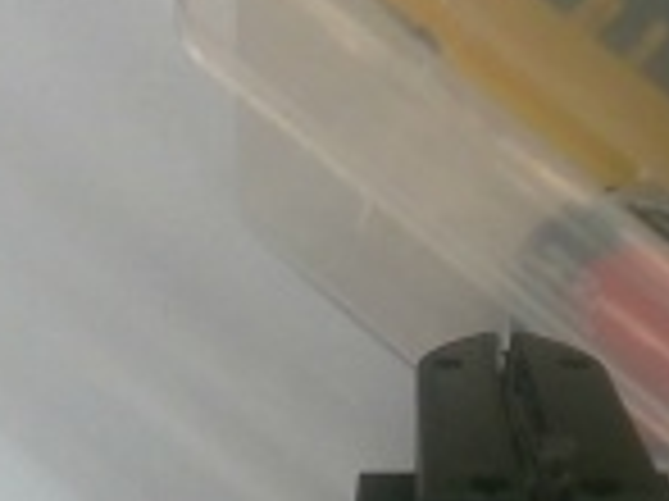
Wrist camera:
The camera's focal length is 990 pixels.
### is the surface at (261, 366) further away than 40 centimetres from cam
No.

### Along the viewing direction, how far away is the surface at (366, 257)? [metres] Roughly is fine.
0.18 metres.

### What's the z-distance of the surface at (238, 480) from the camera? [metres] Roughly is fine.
0.19 metres.

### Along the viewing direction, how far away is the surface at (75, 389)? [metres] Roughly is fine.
0.20 metres.

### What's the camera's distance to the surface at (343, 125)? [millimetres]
124 millimetres.

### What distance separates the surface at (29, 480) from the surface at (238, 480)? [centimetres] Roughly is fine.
4 centimetres.

